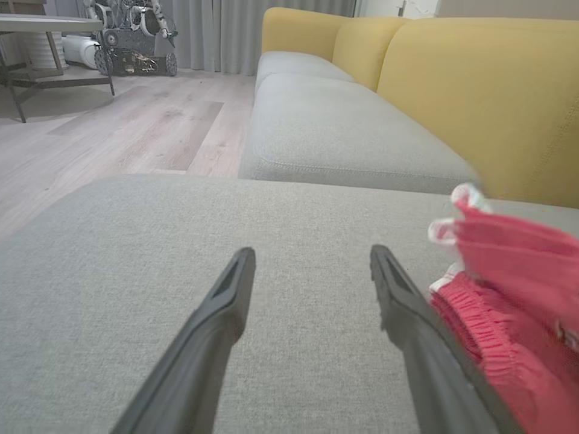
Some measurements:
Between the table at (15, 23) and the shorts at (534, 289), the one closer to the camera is the shorts.
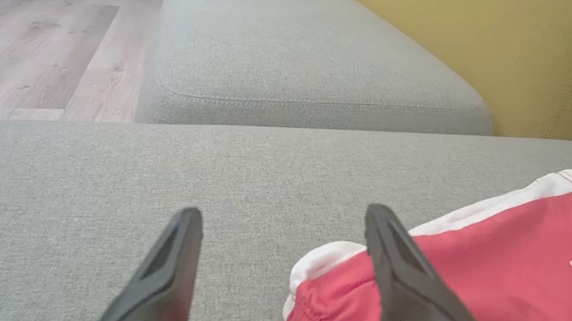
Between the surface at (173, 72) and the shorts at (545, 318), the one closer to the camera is the shorts at (545, 318).
